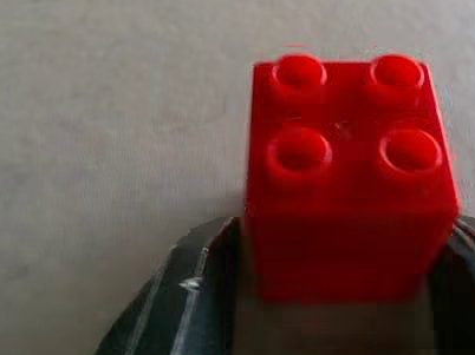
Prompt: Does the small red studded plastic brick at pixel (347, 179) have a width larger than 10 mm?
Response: Yes

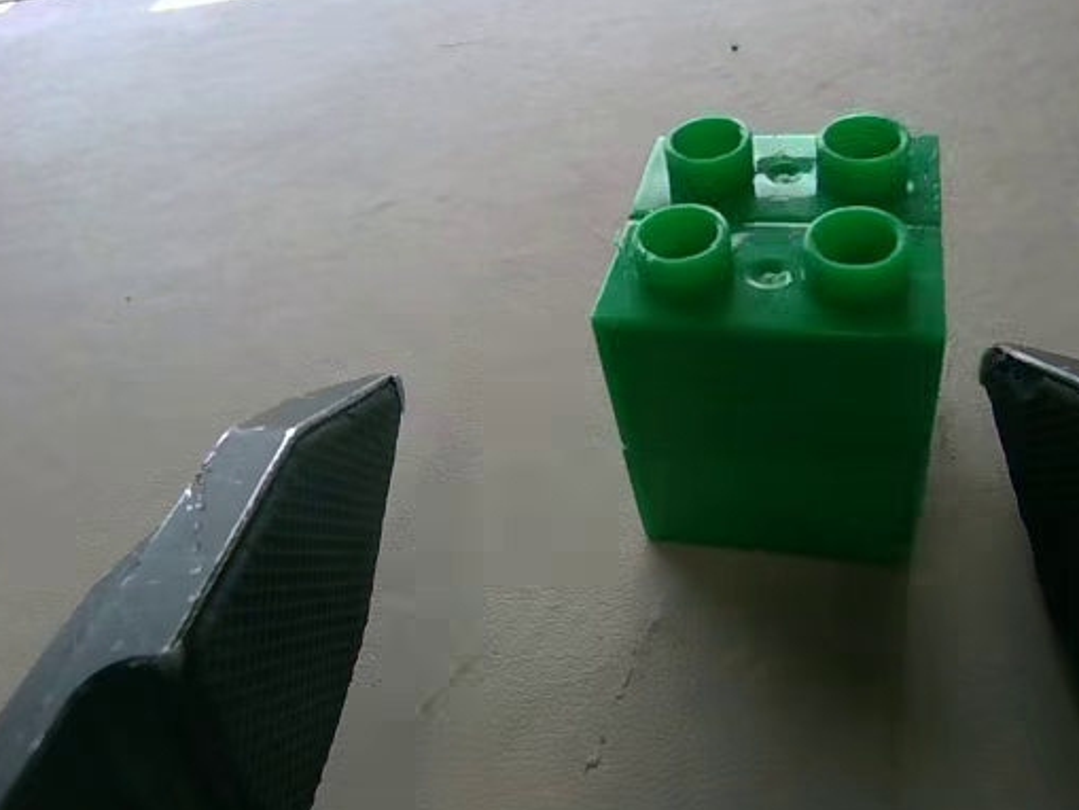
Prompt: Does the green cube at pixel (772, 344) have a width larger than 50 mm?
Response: No

